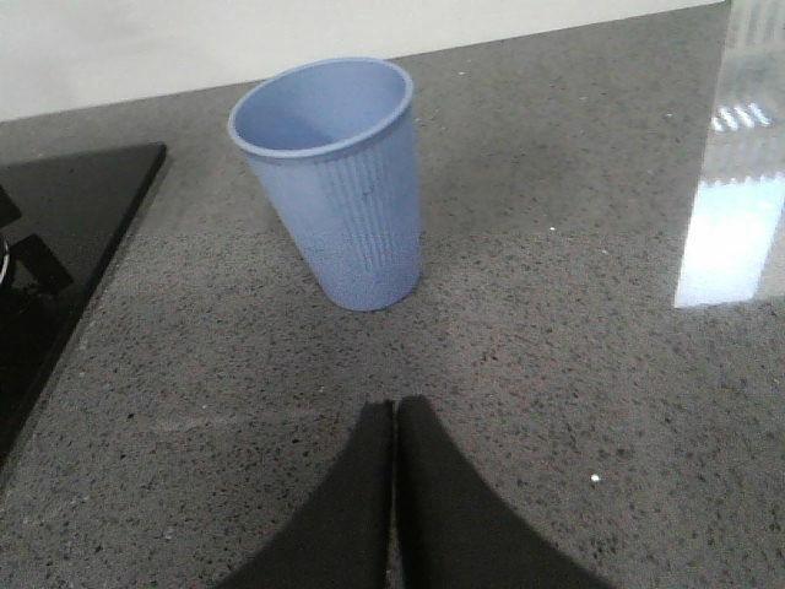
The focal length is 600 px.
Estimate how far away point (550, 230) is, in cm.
33.9
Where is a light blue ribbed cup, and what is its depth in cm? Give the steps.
Pixel: (323, 131)
Opposite edges: (297, 68), (419, 272)
Size in pixels = √((419 − 297)² + (272 − 68)²) = 238 px
Physical size ≈ 11.8 cm
Depth = focal length × physical size / size in pixels = 600 × 11.8 / 238 = 29.7 cm
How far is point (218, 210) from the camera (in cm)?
41.1
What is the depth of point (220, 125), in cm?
50.0
